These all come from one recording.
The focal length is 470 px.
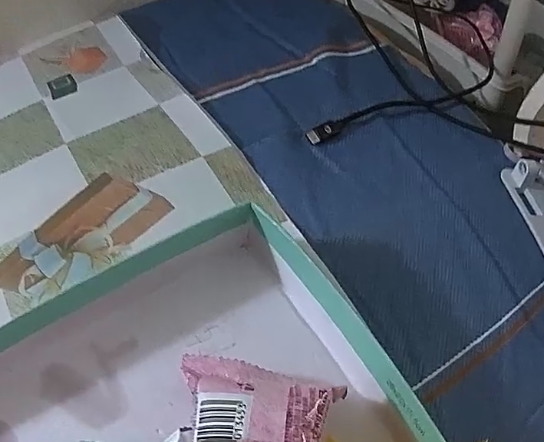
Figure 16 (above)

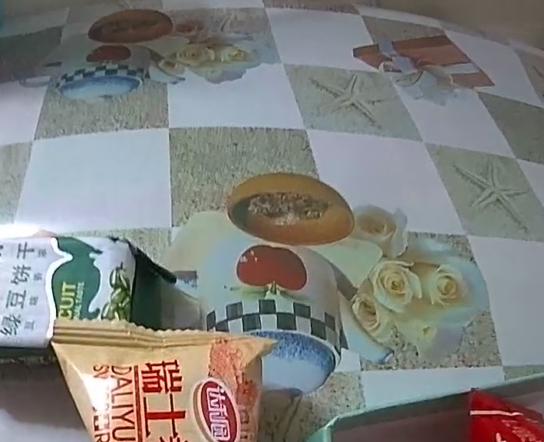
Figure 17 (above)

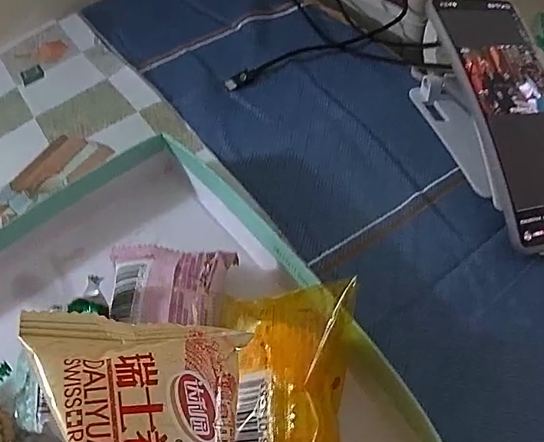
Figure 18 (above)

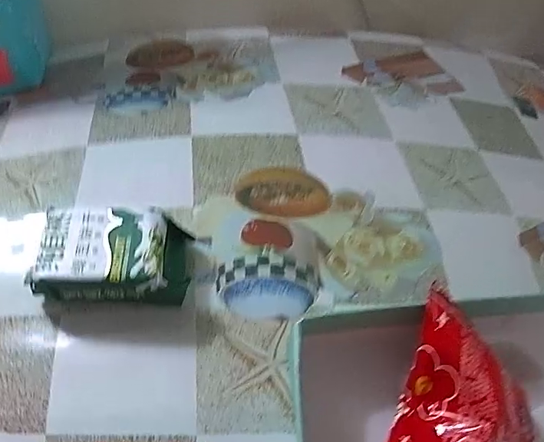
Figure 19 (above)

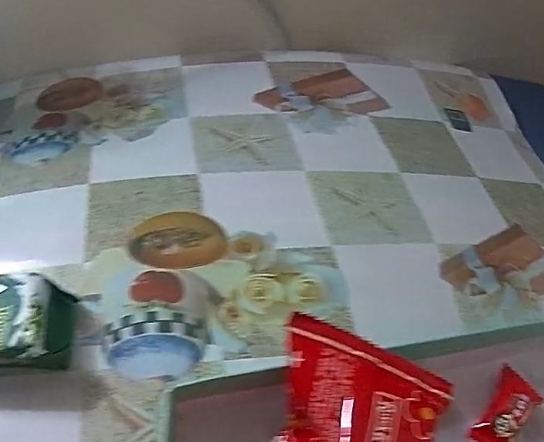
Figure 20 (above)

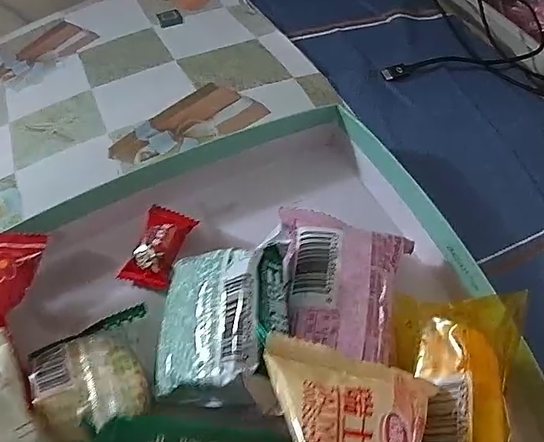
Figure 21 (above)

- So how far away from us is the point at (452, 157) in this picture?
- It's about 293mm away.
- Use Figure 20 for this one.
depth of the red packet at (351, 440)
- Close to 145mm.
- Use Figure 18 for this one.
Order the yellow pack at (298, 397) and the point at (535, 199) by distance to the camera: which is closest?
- I'd say the yellow pack at (298, 397).
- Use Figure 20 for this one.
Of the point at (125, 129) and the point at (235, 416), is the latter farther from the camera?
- no
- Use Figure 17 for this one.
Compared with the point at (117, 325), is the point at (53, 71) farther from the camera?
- yes
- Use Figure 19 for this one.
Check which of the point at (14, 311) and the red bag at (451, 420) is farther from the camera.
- The point at (14, 311) is more distant.
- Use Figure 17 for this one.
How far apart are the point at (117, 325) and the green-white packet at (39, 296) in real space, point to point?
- Around 29mm, point to point.
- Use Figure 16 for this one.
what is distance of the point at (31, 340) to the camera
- I'd estimate 183mm.
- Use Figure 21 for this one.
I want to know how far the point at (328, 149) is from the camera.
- The camera is 284mm from the point at (328, 149).
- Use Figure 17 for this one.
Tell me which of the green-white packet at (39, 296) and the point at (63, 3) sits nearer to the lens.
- The green-white packet at (39, 296), I think.
